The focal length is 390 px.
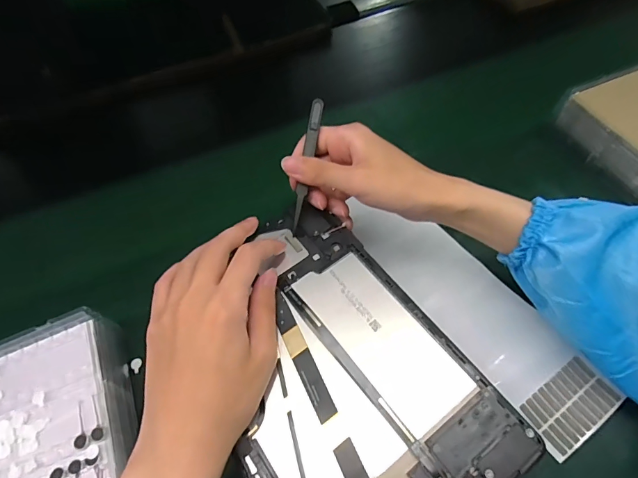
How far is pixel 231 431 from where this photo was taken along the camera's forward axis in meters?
0.233

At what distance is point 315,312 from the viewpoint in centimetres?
28.4

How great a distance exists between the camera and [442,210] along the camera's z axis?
0.994 feet

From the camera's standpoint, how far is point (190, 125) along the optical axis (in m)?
0.672

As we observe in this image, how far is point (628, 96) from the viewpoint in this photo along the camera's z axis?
1.737 ft

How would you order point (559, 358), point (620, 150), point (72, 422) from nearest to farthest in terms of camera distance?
point (72, 422)
point (559, 358)
point (620, 150)

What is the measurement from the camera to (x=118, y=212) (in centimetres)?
57.0

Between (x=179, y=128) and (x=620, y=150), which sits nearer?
(x=620, y=150)

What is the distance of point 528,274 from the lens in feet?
0.993

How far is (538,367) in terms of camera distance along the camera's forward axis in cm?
32.4

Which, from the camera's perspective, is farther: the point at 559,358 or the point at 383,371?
the point at 559,358

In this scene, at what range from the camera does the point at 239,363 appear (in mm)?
237

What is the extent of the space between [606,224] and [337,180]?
0.616 ft

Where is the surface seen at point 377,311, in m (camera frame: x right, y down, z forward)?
(0.043, 0.053, 0.289)

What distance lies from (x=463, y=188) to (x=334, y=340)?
15.1cm

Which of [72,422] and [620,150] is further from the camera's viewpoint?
[620,150]

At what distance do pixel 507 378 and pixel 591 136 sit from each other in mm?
283

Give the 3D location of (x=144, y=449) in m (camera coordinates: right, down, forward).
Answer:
(-0.100, 0.121, 0.226)

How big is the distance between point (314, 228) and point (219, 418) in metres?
0.159

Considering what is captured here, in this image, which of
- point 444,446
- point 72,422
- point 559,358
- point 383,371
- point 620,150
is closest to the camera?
point 444,446

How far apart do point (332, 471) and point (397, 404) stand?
0.056 meters

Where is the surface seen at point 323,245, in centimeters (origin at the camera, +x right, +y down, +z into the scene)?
(0.4, 0.5, 31.7)

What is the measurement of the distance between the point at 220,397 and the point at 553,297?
0.242 metres
